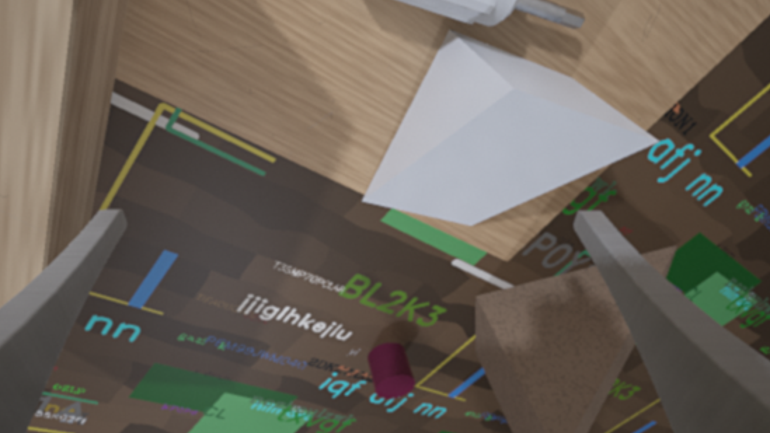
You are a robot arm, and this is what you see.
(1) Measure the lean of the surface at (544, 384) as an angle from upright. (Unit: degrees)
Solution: About 0°.
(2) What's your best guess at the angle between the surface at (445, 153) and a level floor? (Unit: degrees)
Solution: About 32°.
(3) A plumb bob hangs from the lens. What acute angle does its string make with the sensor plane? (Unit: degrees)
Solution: About 48°.
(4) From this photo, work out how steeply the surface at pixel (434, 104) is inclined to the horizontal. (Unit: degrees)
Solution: About 90°.
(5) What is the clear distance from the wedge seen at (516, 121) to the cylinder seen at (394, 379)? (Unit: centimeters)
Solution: About 10 cm.
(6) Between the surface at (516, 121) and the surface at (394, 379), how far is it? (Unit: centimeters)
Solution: About 19 cm.
